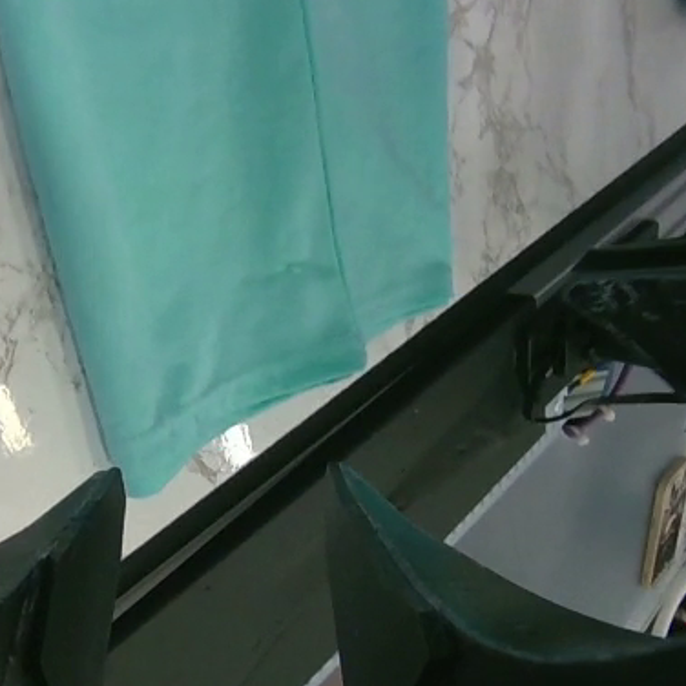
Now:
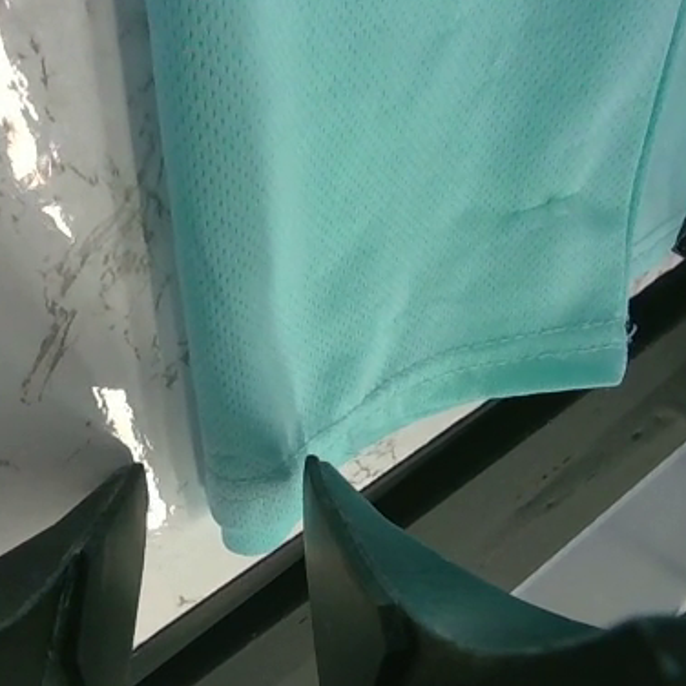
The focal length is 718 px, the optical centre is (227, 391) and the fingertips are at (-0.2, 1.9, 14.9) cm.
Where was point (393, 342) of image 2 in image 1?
[214, 359]
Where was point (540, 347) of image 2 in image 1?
[312, 356]
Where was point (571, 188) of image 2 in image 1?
[300, 257]
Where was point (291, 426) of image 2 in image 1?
[153, 409]
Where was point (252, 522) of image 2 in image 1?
[137, 468]
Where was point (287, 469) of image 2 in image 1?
[158, 437]
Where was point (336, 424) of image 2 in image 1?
[184, 409]
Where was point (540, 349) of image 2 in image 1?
[312, 357]
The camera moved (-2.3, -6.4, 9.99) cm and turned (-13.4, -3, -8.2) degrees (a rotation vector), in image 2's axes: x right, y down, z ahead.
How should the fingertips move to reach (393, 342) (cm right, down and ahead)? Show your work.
In image 1: (214, 359)
Lens distortion: small
Without the rotation = (214, 359) rotated by (13.4, 3, 8.2) degrees = (269, 187)
Shift in y = 187 - 342 = -155 px
Pixels from centre = 187 - 391 = -204 px
Depth = (focal length * move down - pixels from centre * move ahead) / shift = (718 * (-6.4) - (-204) * 9.99) / (-155) = (-4595.2 - (-2037.96)) / (-155) = -2557.24 / (-155) = 16.5 cm
Right of the camera = (x - centre x) * depth / focal length = (393 - 227) * 16.5 / 718 = 3.8 cm
Down from the camera = (y - centre y) * depth / focal length = (342 - 391) * 16.5 / 718 = -1.1 cm
Offset = (right, down, depth) - fingertips = (3.8, -1.1, 16.5) - (-0.2, 1.9, 14.9) = (4.0, -3.0, 1.6) cm
If I closed now, would that point be between the fingertips? no
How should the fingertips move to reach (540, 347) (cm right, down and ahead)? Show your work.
In image 1: (312, 356)
Lens distortion: small
Without the rotation = (312, 356) rotated by (13.4, 3, 8.2) degrees = (371, 198)
Shift in x = 371 - 540 = -169 px
Pixels from centre = 371 - 227 = 144 px
Depth = (focal length * move right - pixels from centre * move ahead) / shift = (718 * (-2.3) - 144 * 9.99) / (-169) = (-1651.4 - 1438.56) / (-169) = -3089.96 / (-169) = 18.3 cm
Right of the camera = (x - centre x) * depth / focal length = (540 - 227) * 18.3 / 718 = 8.0 cm
Down from the camera = (y - centre y) * depth / focal length = (347 - 391) * 18.3 / 718 = -1.1 cm
Offset = (right, down, depth) - fingertips = (8.0, -1.1, 18.3) - (-0.2, 1.9, 14.9) = (8.2, -3.0, 3.4) cm
If I closed now, would that point be between the fingertips? no
